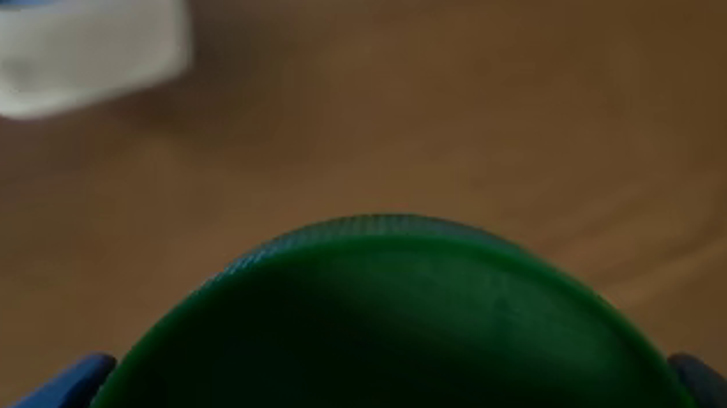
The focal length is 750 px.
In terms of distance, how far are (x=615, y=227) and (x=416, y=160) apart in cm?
11.7

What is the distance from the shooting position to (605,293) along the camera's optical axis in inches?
15.66

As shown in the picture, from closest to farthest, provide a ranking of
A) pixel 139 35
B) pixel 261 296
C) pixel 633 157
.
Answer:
1. pixel 261 296
2. pixel 139 35
3. pixel 633 157

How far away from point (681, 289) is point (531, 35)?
163 mm

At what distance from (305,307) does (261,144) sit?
29.1 cm

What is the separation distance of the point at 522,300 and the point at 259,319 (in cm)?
2.9

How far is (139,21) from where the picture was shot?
310 millimetres

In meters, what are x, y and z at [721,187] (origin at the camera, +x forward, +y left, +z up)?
(0.434, -0.209, 0.010)

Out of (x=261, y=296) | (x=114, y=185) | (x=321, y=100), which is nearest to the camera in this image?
(x=261, y=296)

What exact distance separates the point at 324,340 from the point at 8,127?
0.304 metres

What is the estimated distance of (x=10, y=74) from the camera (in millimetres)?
305

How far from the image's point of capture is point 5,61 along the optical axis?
29.6 cm

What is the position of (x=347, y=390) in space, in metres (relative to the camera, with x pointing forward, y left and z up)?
(0.085, 0.002, -0.021)

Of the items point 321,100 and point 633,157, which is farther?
point 633,157

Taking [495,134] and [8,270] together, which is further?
[495,134]

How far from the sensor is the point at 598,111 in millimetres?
424

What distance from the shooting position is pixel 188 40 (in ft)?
1.219

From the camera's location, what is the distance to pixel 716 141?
0.441 meters

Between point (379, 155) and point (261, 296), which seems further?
point (379, 155)

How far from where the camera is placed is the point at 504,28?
421 mm

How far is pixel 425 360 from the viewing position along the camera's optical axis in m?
0.086

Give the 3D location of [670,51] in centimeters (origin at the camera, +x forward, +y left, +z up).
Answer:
(44.9, -18.8, 9.4)

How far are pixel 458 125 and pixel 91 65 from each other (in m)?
0.186
